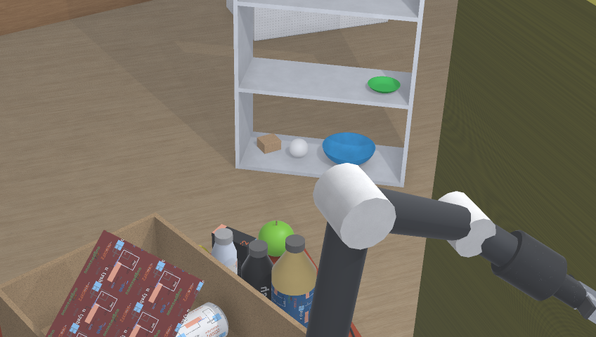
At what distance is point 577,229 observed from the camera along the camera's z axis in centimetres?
135.1

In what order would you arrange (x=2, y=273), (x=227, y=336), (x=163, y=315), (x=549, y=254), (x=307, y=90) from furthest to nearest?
(x=307, y=90) > (x=2, y=273) > (x=227, y=336) > (x=163, y=315) > (x=549, y=254)

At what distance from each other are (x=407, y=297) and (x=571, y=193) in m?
1.239

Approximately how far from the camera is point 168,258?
1533 millimetres

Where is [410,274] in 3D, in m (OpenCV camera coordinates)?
(0.332, 0.312, 2.623)

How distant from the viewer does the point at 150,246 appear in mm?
1539

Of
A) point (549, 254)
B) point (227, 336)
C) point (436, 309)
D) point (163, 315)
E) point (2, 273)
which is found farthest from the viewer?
point (2, 273)

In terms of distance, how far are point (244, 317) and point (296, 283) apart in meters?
0.119

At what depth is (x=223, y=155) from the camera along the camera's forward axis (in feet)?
10.292

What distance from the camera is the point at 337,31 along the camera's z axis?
4.029 meters

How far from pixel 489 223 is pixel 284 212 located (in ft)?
5.909

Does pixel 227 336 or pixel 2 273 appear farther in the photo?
pixel 2 273

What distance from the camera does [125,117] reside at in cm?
333.9

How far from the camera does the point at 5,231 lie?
2.742 meters

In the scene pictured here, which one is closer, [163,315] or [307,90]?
[163,315]

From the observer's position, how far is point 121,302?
126.7cm

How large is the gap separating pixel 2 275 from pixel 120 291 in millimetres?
1438

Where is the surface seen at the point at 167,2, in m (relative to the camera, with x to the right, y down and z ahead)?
(-0.623, -0.795, 4.258)

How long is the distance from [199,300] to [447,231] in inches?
24.00

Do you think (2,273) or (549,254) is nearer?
(549,254)

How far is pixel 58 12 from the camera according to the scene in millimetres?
4014

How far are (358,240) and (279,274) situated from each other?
544 millimetres

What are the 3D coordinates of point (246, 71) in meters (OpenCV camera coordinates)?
(-0.174, -0.327, 2.996)
